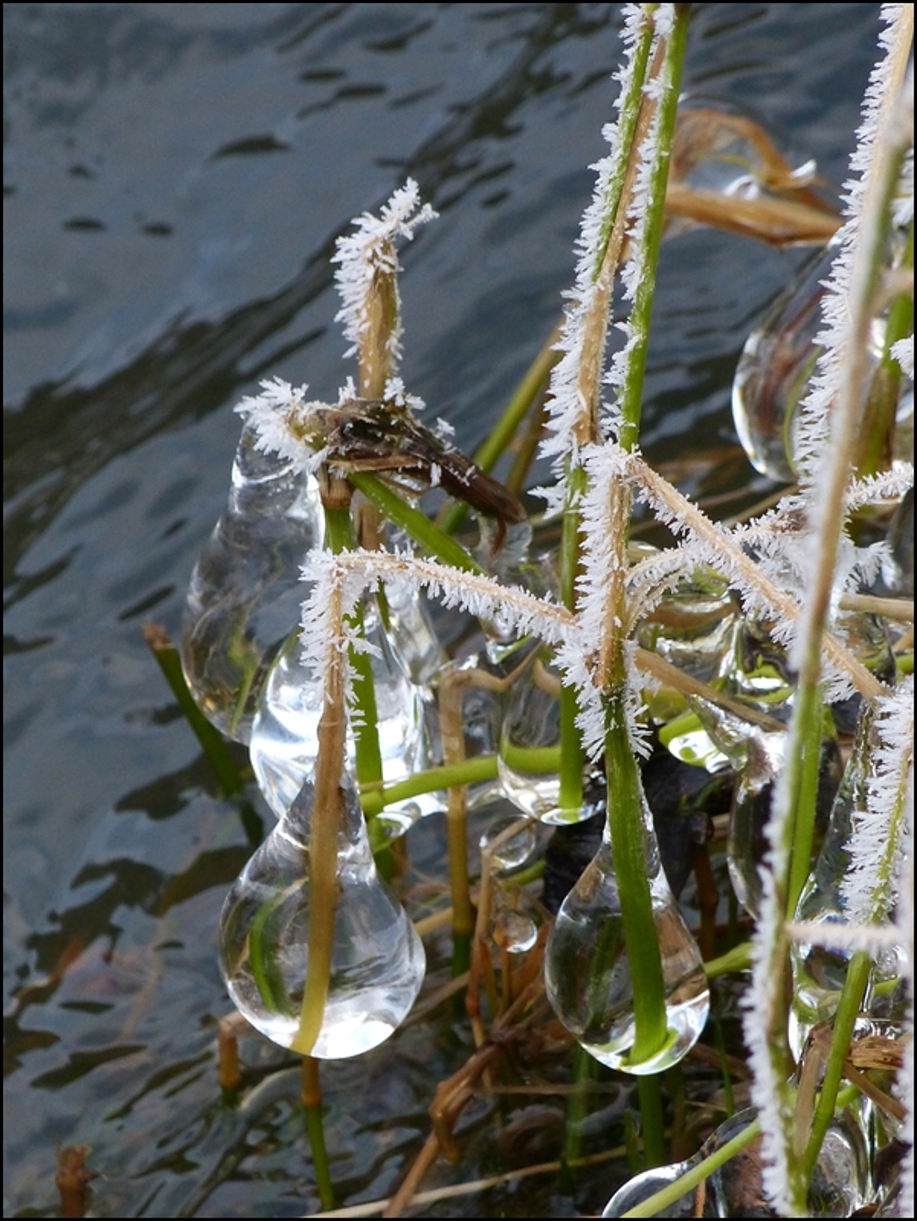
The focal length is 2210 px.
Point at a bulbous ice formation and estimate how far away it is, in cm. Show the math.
Pixel: (606, 966)
Opposite edges: (612, 795), (643, 1073)
Span in the image = √((643 - 612)² + (1073 - 795)²) = 280 px
True span ≈ 4.5 cm
Depth = focal length · true span / span in the image = 2210 · 4.5 / 280 = 35.5 cm
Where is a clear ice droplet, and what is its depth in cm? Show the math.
Pixel: (246, 586)
Opposite edges: (215, 724), (276, 455)
Span in the image = √((276 - 215)² + (724 - 455)²) = 276 px
True span ≈ 5.1 cm
Depth = focal length · true span / span in the image = 2210 · 5.1 / 276 = 40.8 cm
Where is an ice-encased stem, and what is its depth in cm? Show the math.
Pixel: (322, 847)
Opposite edges: (308, 1053), (341, 591)
Span in the image = √((341 - 308)² + (1053 - 591)²) = 463 px
True span ≈ 7.2 cm
Depth = focal length · true span / span in the image = 2210 · 7.2 / 463 = 34.4 cm
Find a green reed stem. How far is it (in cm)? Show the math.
Pixel: (633, 889)
Opposite edges: (612, 696), (652, 1053)
Span in the image = √((652 - 612)² + (1053 - 696)²) = 359 px
True span ≈ 5.5 cm
Depth = focal length · true span / span in the image = 2210 · 5.5 / 359 = 33.9 cm
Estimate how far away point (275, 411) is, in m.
0.33
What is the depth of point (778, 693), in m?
0.39
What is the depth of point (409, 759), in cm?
39.2
